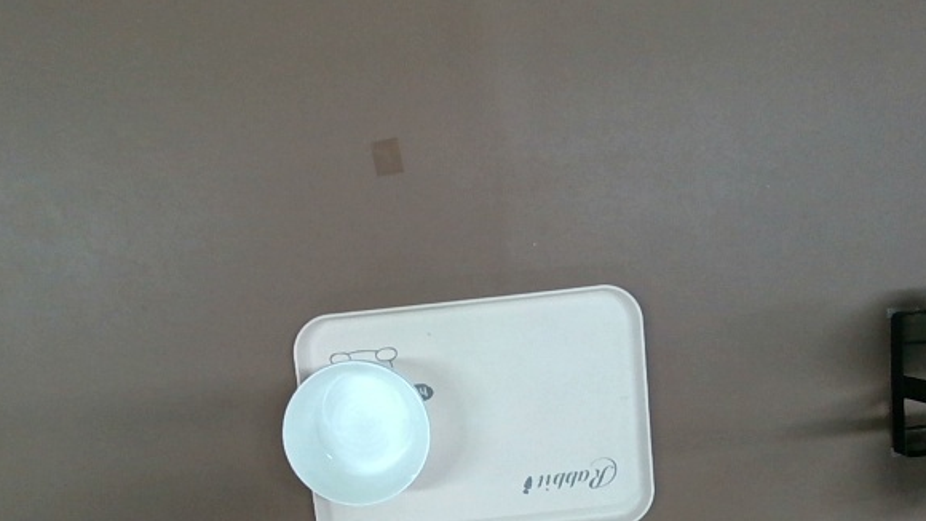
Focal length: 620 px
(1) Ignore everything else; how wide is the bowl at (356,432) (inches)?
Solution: 4.7 inches.
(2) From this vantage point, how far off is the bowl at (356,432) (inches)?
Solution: 21.2 inches.
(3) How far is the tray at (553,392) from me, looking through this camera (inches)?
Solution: 21.7 inches.
